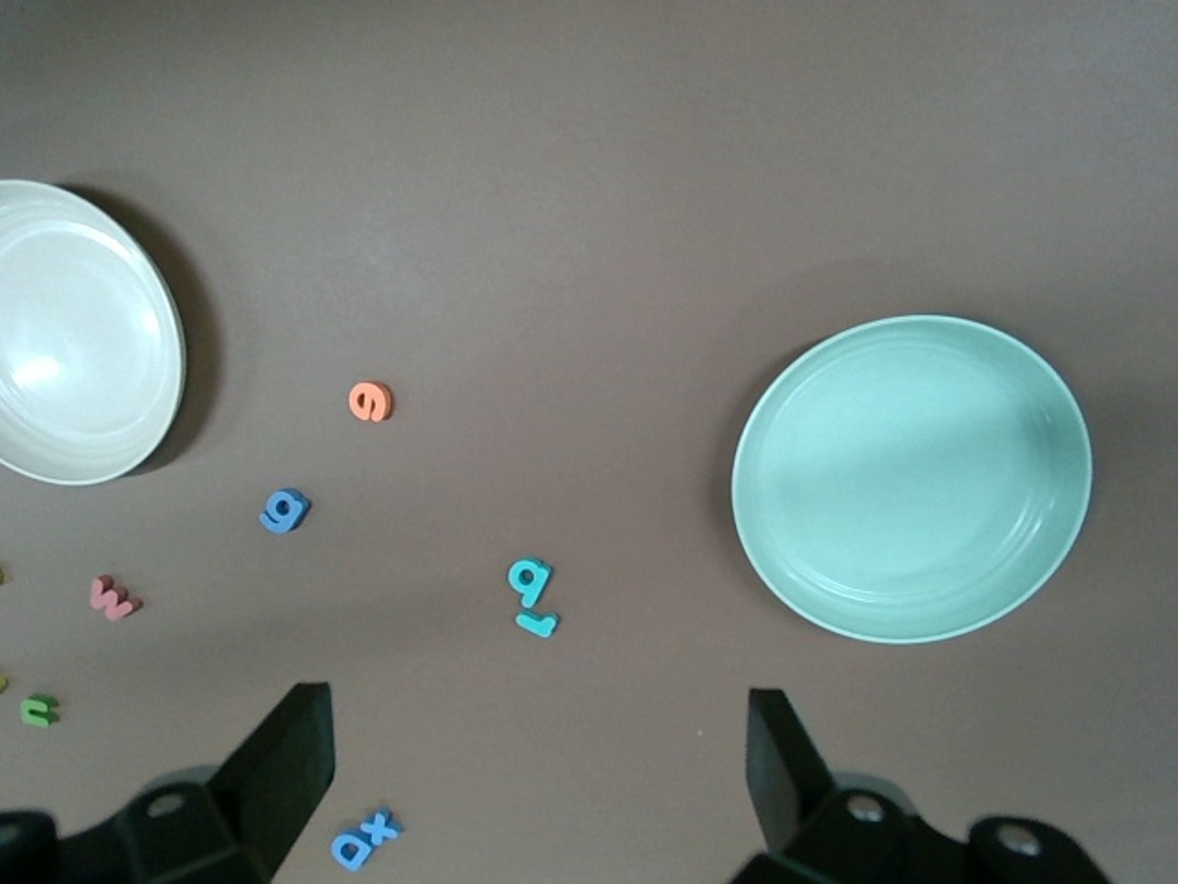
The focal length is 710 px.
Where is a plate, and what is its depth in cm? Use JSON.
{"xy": [913, 468], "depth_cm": 42.7}
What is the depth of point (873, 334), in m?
0.40
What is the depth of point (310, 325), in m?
0.46
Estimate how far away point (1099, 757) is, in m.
0.46
